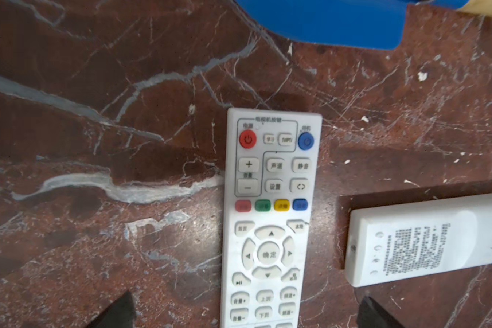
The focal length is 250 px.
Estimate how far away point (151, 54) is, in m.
0.117
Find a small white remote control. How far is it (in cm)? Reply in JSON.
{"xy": [271, 139], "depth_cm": 12.3}
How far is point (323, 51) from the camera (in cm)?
13.3
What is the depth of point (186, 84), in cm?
12.4
